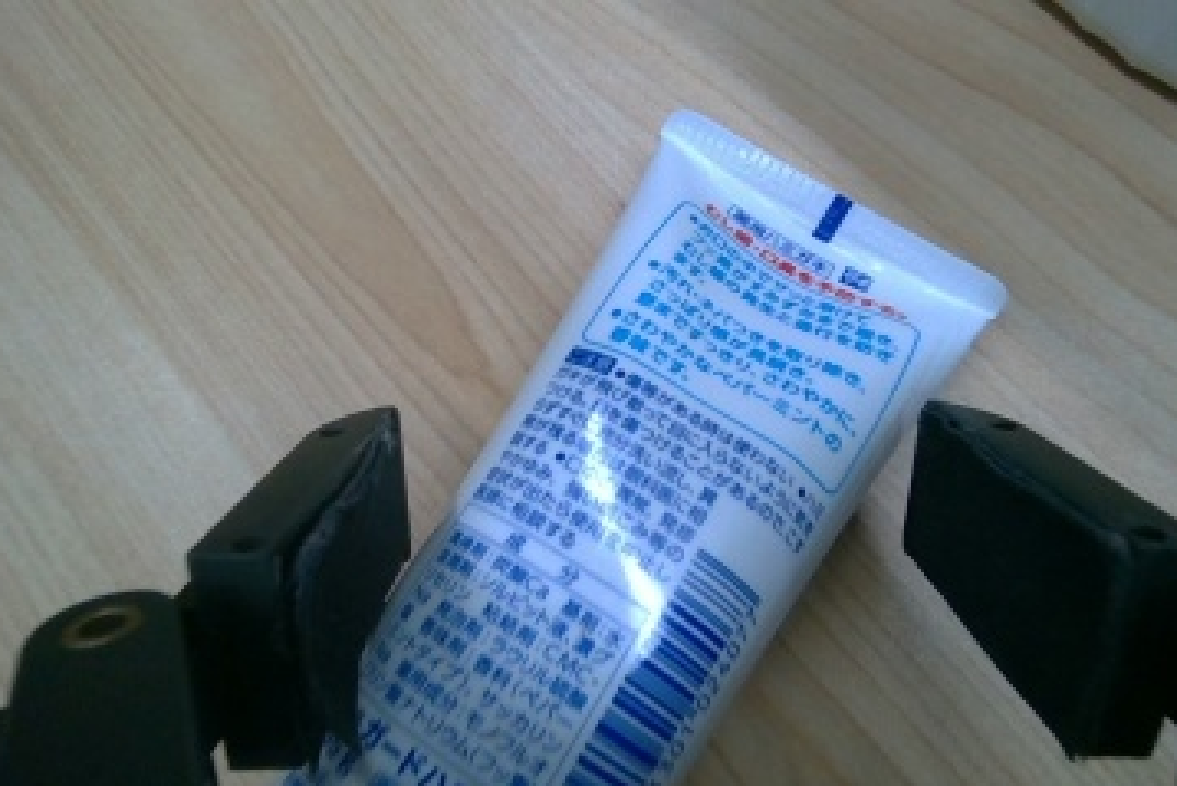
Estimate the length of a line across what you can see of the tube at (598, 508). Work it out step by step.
Real size: about 4.4 cm
Edges: (489, 444), (784, 617)
Size in pixels = sqrt((784 - 489)^2 + (617 - 444)^2) = 342 px
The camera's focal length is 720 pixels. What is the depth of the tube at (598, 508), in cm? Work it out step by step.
Depth = focal length * real size / size in pixels = 720 * 4.4 / 342 = 9.3 cm
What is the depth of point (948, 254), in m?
0.11
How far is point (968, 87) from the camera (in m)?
0.13
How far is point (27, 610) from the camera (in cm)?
11.2
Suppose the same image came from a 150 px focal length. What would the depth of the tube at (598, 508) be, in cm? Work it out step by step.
Depth = focal length * real size / size in pixels = 150 * 4.4 / 342 = 1.9 cm
